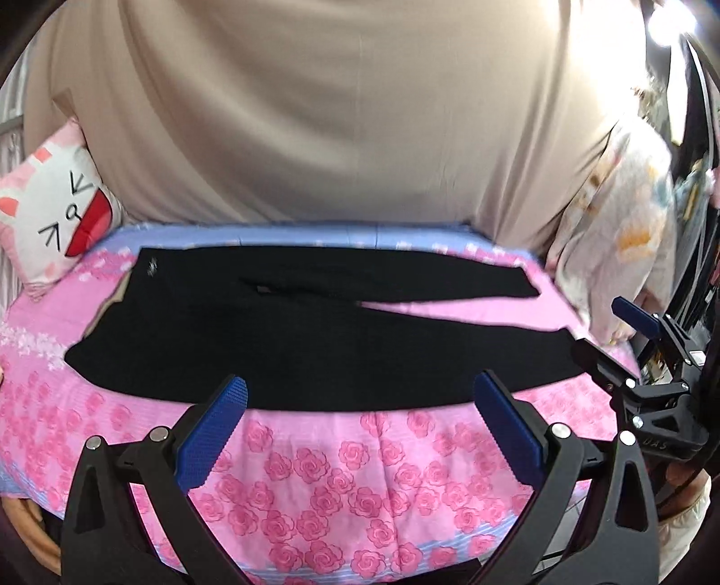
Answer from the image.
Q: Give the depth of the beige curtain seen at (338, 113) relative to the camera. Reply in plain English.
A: About 0.40 m from the camera.
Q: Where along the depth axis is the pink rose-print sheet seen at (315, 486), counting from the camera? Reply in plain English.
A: 0.23 m from the camera.
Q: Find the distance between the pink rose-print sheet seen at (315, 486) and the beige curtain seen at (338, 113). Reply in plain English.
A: Roughly 0.53 m.
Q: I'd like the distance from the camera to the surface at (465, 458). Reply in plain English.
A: Around 0.27 m.
